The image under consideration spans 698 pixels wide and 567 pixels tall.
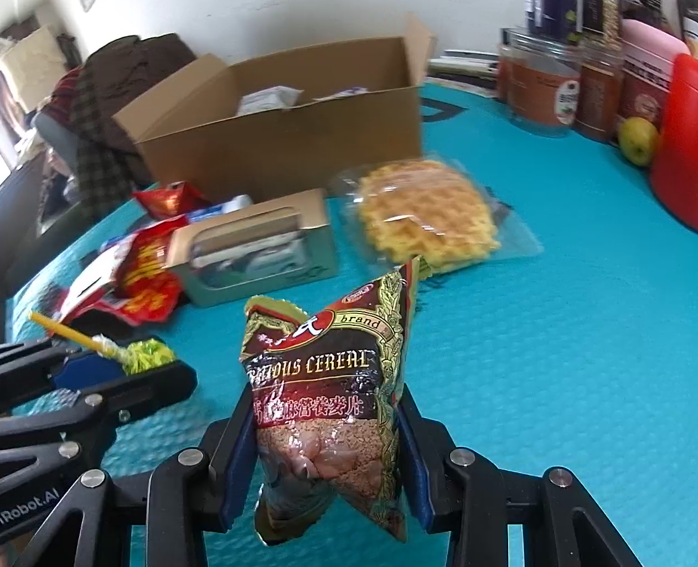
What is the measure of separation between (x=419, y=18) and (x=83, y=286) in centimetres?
63.5

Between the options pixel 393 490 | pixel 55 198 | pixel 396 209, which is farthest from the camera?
pixel 55 198

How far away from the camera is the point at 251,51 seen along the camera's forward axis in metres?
0.76

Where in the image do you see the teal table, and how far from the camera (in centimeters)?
(583, 344), 15.5 centimeters

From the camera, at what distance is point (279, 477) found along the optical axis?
8.2cm

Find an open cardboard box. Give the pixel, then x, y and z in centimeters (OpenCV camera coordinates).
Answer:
(290, 134), at (-4.0, -10.5, 22.0)

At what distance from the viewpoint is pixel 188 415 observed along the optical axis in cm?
16.4

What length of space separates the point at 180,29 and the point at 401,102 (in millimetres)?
1165

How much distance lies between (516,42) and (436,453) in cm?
37.4

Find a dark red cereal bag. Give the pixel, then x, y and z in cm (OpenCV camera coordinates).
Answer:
(329, 388), at (-0.5, 2.8, 8.7)

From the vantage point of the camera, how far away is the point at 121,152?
0.62 m

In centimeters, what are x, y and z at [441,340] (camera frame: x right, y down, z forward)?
(4.9, 3.0, 17.4)

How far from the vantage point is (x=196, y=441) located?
15.3 centimetres

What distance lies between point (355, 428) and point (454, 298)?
12.8 centimetres

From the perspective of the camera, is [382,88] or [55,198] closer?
[382,88]

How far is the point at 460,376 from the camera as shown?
159 mm

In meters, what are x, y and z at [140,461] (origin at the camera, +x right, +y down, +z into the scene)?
(-0.117, 0.100, 0.147)

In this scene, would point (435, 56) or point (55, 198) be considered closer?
point (435, 56)

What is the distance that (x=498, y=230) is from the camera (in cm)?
21.4

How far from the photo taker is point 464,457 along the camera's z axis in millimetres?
74
